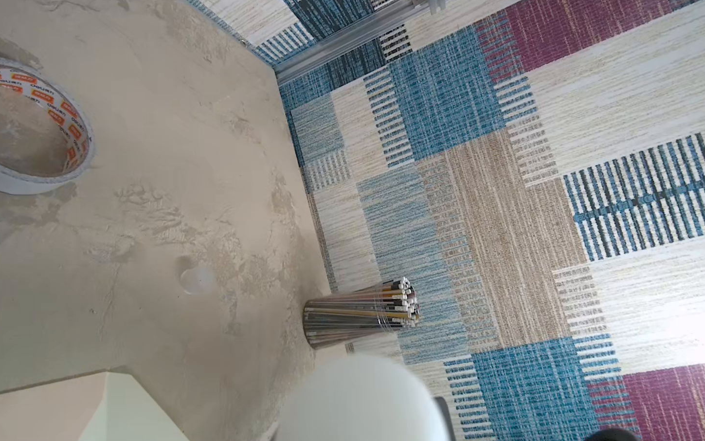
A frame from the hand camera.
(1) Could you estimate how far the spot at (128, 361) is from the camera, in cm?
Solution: about 28.9 cm
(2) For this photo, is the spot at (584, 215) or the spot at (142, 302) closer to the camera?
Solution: the spot at (142, 302)
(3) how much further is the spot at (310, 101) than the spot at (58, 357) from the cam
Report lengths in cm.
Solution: about 54.7 cm
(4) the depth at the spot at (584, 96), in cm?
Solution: about 60.5 cm
